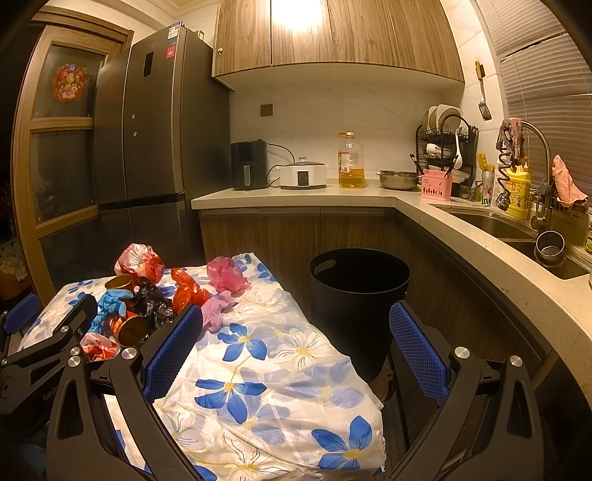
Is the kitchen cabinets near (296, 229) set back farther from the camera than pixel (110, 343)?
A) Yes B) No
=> A
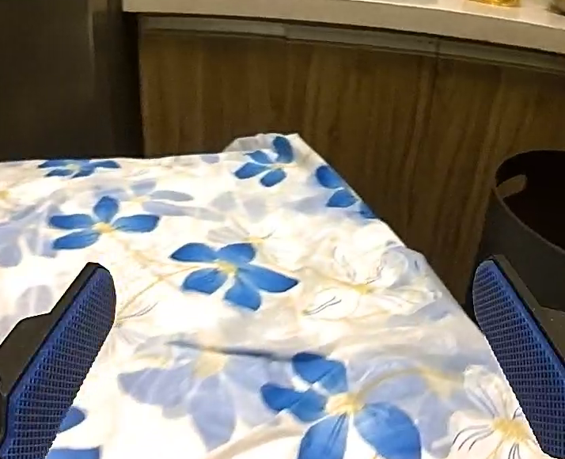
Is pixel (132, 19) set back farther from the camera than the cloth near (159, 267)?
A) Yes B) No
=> A
